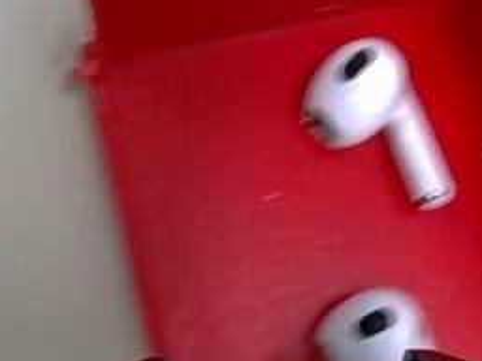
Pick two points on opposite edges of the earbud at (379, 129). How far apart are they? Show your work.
Physical span ≈ 1.9 cm
Edge pixels: (335, 148), (422, 113)
Span in pixels = sqrt((422 - 335)^2 + (148 - 113)^2) = 94 px
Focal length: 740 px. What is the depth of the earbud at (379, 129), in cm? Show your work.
Depth = focal length * physical span / span in pixels = 740 * 1.9 / 94 = 15.0 cm
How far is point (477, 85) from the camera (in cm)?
15.6
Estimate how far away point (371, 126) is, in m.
0.149
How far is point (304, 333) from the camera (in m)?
0.145
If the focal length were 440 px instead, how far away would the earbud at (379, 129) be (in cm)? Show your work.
Depth = focal length * physical span / span in pixels = 440 * 1.9 / 94 = 8.9 cm
